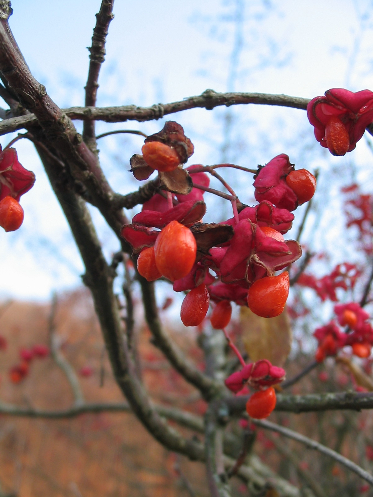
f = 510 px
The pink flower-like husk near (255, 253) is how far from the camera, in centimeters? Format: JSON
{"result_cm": 7.1}
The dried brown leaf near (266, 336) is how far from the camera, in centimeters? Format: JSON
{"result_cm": 11.6}
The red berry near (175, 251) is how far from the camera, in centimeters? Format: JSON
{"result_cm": 6.7}
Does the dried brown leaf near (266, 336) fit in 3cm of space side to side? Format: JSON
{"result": true}
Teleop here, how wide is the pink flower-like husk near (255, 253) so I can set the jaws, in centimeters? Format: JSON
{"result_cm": 1.1}
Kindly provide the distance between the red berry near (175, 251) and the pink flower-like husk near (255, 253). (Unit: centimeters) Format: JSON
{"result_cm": 1.2}
